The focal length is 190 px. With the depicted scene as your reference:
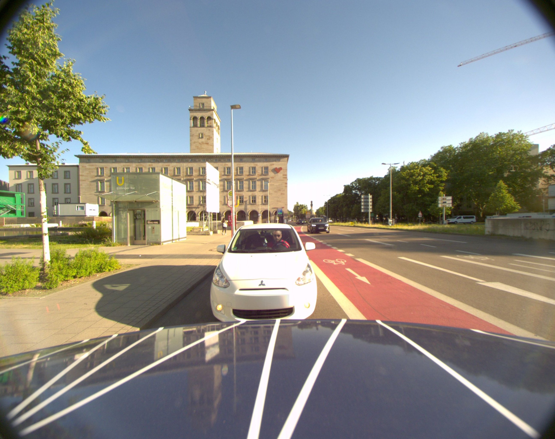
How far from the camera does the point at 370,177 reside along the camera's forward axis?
74.0 meters

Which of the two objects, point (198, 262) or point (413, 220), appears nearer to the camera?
point (198, 262)

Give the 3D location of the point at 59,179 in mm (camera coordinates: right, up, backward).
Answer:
(-65336, 12578, -58211)

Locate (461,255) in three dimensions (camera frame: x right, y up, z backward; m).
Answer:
(7.43, -1.38, -7.93)

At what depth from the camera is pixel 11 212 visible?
4621 centimetres

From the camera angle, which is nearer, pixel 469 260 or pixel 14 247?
pixel 469 260

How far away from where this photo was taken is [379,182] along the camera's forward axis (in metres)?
71.9

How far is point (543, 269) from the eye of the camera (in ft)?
18.5

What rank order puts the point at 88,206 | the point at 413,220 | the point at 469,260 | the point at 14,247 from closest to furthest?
the point at 469,260 → the point at 14,247 → the point at 88,206 → the point at 413,220

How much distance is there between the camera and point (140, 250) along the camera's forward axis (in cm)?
1024

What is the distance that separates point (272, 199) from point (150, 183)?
45.4 metres

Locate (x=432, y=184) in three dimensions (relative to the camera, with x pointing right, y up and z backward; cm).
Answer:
(4212, 1021, -5347)

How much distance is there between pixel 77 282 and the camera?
4828mm

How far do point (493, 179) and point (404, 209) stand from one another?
2199 centimetres

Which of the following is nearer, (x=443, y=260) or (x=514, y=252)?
(x=443, y=260)

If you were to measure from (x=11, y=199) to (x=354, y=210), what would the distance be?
3794 inches

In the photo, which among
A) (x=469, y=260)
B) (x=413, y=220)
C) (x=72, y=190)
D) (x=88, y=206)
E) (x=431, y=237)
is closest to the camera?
(x=469, y=260)

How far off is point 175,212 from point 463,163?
78.0 meters

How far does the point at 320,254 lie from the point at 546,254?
8556 millimetres

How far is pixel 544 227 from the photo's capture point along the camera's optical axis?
9796 millimetres

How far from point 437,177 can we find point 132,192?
7245cm

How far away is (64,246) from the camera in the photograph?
11391 millimetres

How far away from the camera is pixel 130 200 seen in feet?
35.6
